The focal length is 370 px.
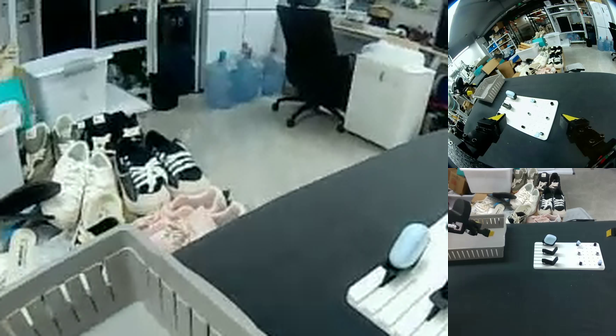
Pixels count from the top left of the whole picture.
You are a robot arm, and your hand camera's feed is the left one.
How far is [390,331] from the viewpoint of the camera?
0.280m

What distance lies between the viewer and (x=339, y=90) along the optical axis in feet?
8.587

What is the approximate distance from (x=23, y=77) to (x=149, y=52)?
6.268 feet

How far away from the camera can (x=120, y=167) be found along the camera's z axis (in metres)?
0.960

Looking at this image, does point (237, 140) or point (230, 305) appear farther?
point (237, 140)

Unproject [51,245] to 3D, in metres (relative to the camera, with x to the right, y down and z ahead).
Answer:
(-0.376, 0.144, 0.711)

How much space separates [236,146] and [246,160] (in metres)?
0.216

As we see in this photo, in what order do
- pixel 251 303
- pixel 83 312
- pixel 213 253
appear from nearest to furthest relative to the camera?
1. pixel 83 312
2. pixel 251 303
3. pixel 213 253

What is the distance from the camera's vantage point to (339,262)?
0.373 meters

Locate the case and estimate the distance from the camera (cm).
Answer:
(407, 246), 31.1 cm

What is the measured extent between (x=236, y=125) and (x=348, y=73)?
3.024ft

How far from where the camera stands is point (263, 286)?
0.349 m

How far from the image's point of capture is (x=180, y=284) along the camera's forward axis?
257 millimetres

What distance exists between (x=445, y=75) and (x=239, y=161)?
188.4 cm

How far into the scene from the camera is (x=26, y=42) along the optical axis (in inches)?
98.12

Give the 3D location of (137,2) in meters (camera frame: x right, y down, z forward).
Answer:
(-0.854, -1.554, 3.116)

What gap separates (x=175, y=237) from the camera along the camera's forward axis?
0.668 meters

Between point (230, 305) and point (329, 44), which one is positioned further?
point (329, 44)
